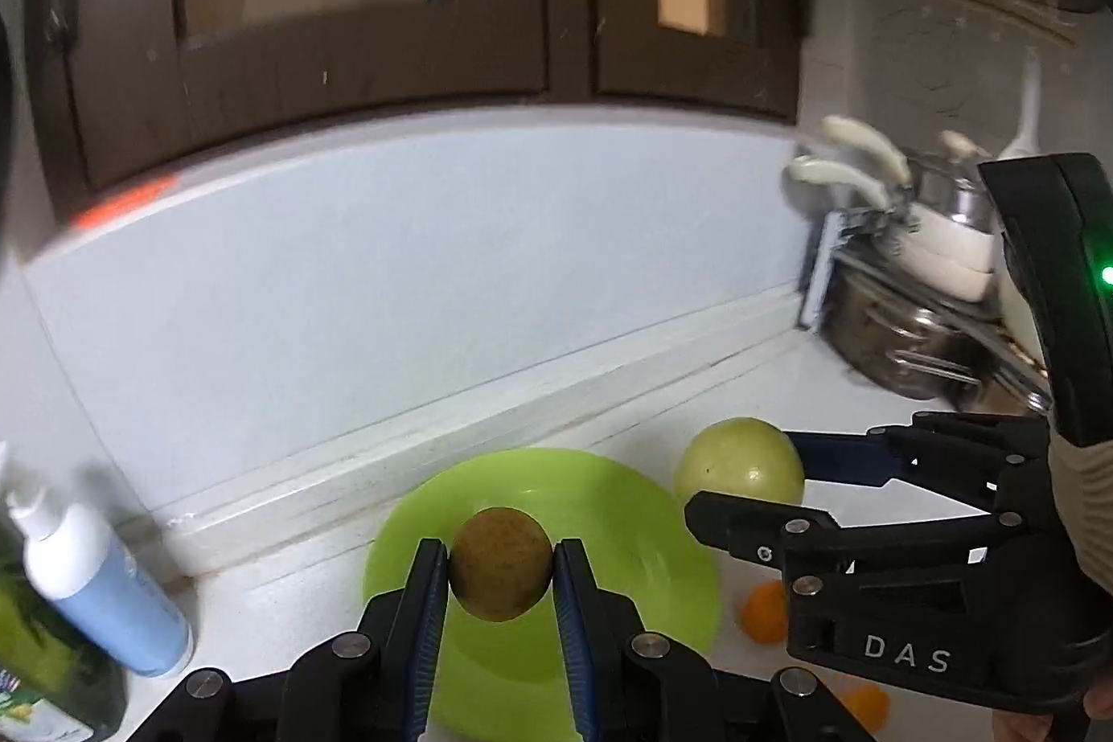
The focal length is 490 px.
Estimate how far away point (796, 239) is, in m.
0.48
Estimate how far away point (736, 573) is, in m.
0.30
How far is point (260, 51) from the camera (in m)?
0.21
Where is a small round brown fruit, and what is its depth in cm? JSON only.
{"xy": [503, 551], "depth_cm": 11.7}
